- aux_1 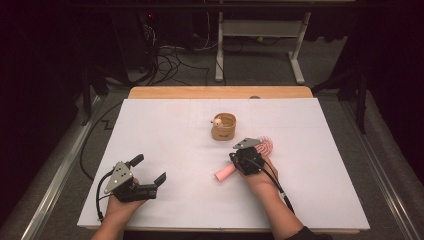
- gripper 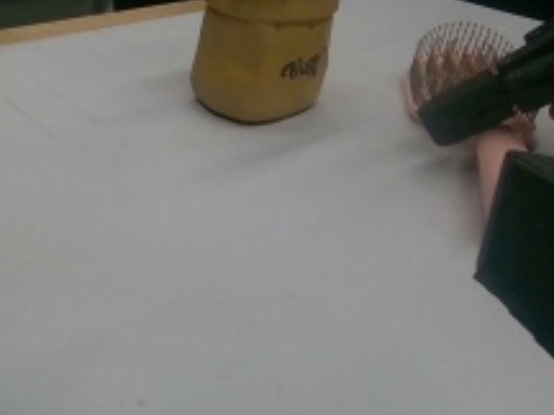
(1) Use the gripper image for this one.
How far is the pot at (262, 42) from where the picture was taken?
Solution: From the lens, the pot at (262, 42) is about 30.9 cm away.
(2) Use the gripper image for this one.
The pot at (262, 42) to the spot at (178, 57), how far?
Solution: The distance from the pot at (262, 42) to the spot at (178, 57) is 12.8 cm.
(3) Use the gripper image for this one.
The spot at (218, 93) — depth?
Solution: Relative to the camera, the spot at (218, 93) sits at a depth of 32.6 cm.
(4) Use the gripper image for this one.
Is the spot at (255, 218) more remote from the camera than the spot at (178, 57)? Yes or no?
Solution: No
